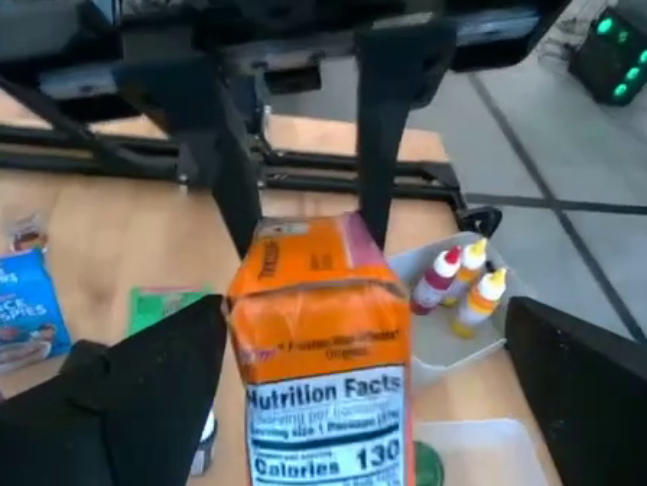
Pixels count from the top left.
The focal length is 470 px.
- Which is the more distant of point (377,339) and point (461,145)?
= point (461,145)
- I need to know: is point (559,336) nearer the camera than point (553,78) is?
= yes
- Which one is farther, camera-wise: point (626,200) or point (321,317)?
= point (626,200)
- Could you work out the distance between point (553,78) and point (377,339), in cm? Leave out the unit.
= 379.6
